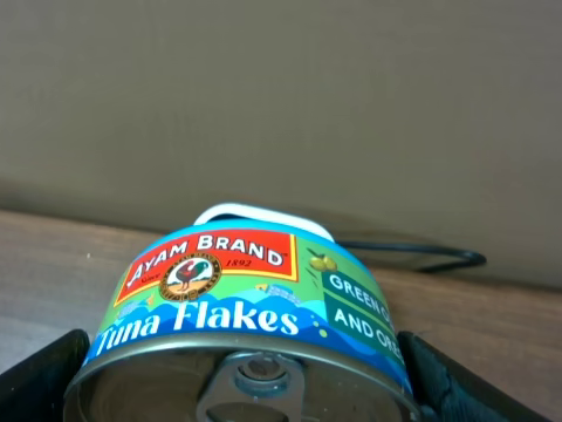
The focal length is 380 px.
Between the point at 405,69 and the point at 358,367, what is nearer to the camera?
the point at 358,367

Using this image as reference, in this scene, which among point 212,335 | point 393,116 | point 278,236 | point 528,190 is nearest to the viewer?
point 212,335

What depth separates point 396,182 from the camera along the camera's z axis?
0.817ft

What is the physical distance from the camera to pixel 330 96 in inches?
8.29

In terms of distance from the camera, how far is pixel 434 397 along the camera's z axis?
0.252ft

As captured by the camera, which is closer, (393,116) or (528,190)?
(393,116)

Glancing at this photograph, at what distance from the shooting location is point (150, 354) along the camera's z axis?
6.6cm

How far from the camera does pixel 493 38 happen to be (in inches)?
6.84

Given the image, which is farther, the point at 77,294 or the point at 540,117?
the point at 77,294

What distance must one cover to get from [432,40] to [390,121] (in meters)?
0.047

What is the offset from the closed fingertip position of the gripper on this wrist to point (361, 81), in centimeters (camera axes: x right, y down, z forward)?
(5.1, -10.1, 10.6)

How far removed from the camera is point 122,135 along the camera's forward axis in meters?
0.265

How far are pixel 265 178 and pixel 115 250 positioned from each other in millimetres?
154

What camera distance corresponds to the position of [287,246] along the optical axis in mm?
86

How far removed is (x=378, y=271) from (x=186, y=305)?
0.251 metres

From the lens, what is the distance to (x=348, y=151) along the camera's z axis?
0.783ft

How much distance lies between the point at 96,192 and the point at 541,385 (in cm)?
35.6

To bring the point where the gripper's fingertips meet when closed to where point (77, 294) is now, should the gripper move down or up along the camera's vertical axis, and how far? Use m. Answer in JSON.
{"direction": "down", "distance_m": 0.034}

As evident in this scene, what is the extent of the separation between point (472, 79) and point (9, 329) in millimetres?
351

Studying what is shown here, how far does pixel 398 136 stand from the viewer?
0.222 meters

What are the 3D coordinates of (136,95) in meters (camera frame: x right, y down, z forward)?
(-0.093, -0.074, 0.235)

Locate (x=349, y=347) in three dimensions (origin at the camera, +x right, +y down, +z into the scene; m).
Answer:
(0.012, 0.025, 0.072)

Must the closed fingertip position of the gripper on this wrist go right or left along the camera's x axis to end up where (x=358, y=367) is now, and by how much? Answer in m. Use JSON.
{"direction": "right", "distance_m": 0.024}

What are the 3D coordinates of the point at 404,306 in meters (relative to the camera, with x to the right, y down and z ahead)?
(0.088, 0.069, 0.283)

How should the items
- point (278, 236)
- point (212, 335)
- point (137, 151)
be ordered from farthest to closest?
point (137, 151), point (278, 236), point (212, 335)

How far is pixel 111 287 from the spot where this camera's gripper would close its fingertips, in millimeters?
241
